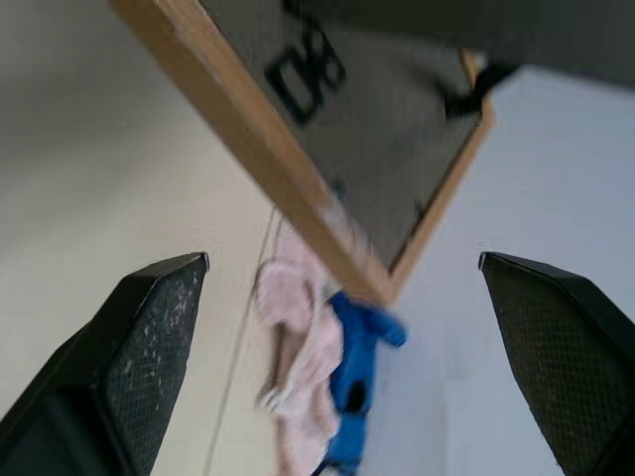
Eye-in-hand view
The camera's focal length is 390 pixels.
What's the camera's distance to pixel (154, 460), in cm? Just the number. Answer: 7.1
What's the camera's distance to pixel (279, 103), in cm? Just the number. Answer: 11.5
What's the camera's distance to pixel (576, 281), in cm? Just the number. Answer: 7.5
What's the camera's distance to pixel (394, 255), in cm? Just the number. Answer: 16.1
What's the camera's distance to pixel (577, 411), in cm? Just the number. Answer: 6.7
What's the camera's distance to pixel (448, 177), in cm? Just the number. Answer: 20.3
